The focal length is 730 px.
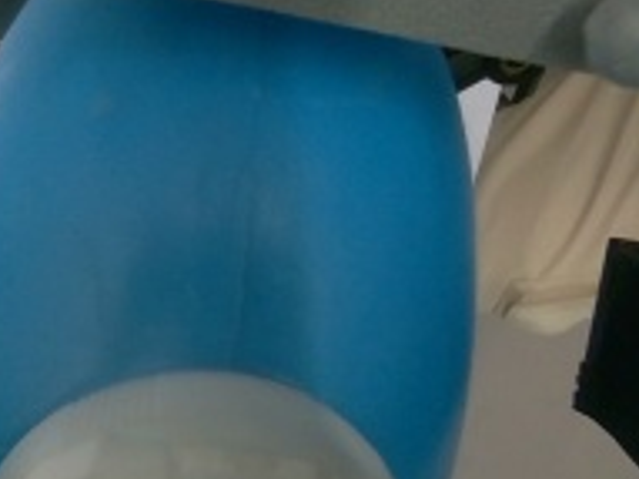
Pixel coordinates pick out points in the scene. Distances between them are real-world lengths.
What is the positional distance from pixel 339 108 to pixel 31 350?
1.67 inches

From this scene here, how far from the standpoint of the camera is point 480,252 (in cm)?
53.4

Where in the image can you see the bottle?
(205, 266)

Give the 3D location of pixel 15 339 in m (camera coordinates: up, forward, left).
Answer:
(-0.010, 0.065, 0.028)

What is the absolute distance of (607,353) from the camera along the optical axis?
0.098 m

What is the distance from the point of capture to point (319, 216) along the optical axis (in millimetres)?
81

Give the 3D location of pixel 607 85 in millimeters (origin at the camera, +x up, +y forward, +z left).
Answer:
(104, 529, -189)

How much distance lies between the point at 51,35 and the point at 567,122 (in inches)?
19.83

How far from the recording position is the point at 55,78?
0.228 feet

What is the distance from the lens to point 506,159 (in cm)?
53.5

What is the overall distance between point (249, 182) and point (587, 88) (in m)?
0.504

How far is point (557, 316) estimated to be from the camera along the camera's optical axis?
56.3 centimetres

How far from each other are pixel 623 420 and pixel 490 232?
0.443 metres

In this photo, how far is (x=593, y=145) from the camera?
52.7 centimetres

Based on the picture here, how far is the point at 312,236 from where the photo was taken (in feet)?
0.264
